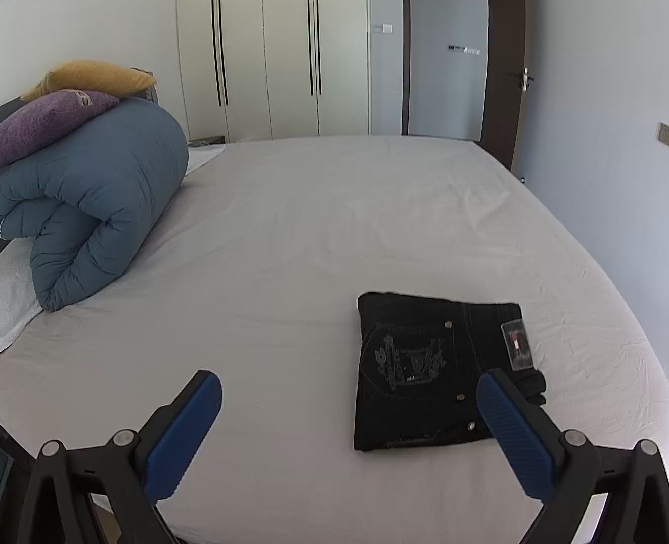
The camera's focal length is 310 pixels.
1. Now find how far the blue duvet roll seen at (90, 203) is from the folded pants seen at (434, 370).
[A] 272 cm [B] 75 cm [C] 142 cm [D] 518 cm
B
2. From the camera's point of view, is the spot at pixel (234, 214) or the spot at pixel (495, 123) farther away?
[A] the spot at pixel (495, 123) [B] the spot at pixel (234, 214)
A
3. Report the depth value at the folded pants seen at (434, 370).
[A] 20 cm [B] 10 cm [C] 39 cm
C
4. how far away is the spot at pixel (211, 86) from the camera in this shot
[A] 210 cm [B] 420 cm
A
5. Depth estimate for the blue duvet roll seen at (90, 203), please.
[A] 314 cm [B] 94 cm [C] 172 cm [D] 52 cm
D
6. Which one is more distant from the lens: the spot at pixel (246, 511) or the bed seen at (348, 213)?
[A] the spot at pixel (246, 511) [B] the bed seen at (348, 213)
B
